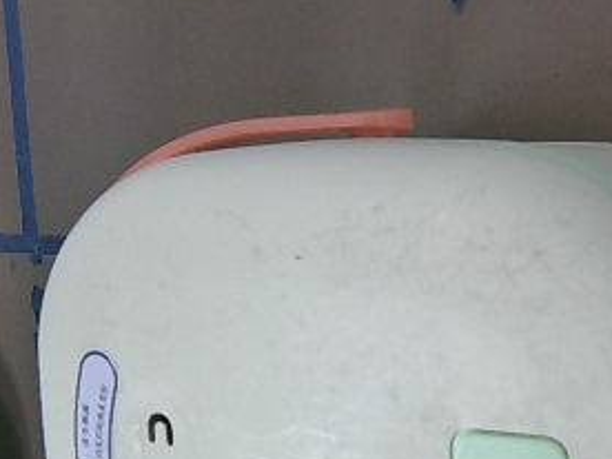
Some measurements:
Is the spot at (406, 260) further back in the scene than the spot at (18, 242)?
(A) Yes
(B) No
(B)

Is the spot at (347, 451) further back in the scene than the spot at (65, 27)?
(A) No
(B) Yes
(A)

